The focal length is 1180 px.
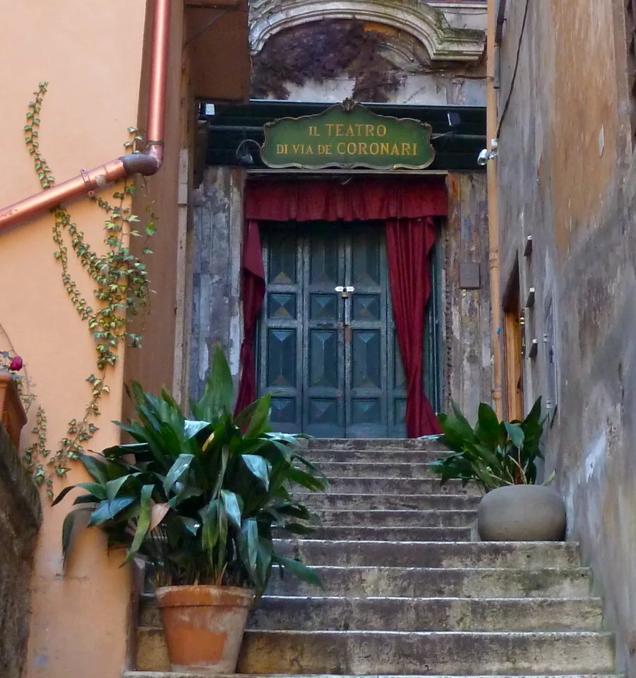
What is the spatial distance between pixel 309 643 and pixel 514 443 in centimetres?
183

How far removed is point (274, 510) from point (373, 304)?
638 centimetres

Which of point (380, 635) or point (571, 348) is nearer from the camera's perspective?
point (380, 635)

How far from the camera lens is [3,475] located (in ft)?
12.3

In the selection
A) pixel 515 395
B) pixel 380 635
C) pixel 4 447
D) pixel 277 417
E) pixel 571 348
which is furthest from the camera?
pixel 277 417

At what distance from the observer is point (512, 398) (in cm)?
816

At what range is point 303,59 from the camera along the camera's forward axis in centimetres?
1094

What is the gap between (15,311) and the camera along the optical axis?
460 cm

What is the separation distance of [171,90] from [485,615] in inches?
117

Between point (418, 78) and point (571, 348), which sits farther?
point (418, 78)

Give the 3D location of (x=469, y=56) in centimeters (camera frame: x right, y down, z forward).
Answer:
(139, -259, 1088)

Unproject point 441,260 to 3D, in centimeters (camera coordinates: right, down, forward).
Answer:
(110, -70, 1051)

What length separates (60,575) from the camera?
4.27m

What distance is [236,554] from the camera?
13.6 feet

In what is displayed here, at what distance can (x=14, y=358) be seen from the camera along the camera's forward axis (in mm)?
4262

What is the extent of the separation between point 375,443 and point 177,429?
392 centimetres

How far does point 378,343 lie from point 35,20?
5857 mm

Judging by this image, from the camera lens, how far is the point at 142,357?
509cm

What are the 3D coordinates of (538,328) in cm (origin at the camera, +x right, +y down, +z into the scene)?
(126, -6, 676)

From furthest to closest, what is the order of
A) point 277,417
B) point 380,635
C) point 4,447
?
point 277,417
point 380,635
point 4,447

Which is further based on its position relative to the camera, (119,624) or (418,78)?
(418,78)

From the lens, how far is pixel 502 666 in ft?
14.1

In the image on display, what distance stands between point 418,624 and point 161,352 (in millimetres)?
1917
